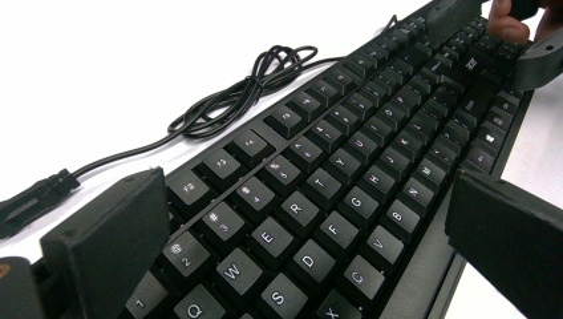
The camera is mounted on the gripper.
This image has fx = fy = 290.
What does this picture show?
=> It shows a black computer keyboard and its coiled cable on a white surface, seen between the dark jaws of a gripper.
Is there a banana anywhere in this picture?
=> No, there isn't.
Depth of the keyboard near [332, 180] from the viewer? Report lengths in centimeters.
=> roughly 14.3 centimetres
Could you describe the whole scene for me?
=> A black keyboard with white lettering lies diagonally across a white surface, with its coiled black cable and a plug beside it. Dark gripper jaws reach in from the lower left and right edges. At the top right, part of a hand and another dark gripper-like device are visible near the far end of the keyboard.
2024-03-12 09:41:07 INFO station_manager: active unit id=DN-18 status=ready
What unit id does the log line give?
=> DN-18
